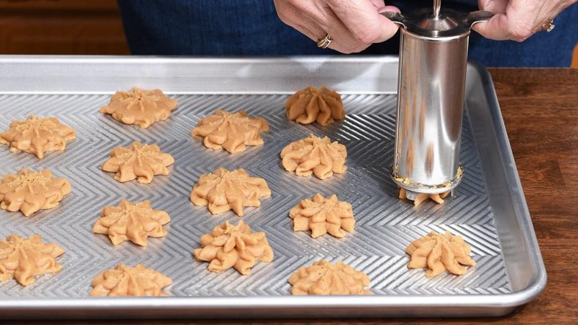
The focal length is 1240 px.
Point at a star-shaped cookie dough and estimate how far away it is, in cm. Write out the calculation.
Pixel: (229, 190)
Edges: (191, 192), (270, 189)
Span in pixels = √((270 − 191)² + (192 − 189)²) = 79 px
Real span ≈ 5.5 cm
Distance from the camera = focal length × real span ÷ span in pixels = 1240 × 5.5 ÷ 79 = 86.3 cm
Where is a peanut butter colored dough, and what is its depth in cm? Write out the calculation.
Pixel: (130, 282)
Edges: (92, 282), (172, 281)
Span in pixels = √((172 − 92)² + (282 − 281)²) = 80 px
Real span ≈ 5.1 cm
Distance from the camera = focal length × real span ÷ span in pixels = 1240 × 5.1 ÷ 80 = 79.0 cm
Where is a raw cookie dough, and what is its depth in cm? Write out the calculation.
Pixel: (329, 280)
Edges: (289, 279), (368, 280)
Span in pixels = √((368 − 289)² + (280 − 279)²) = 79 px
Real span ≈ 5.0 cm
Distance from the camera = focal length × real span ÷ span in pixels = 1240 × 5.0 ÷ 79 = 78.5 cm
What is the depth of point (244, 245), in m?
0.807
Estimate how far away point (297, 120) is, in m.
0.958
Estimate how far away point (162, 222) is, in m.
0.847
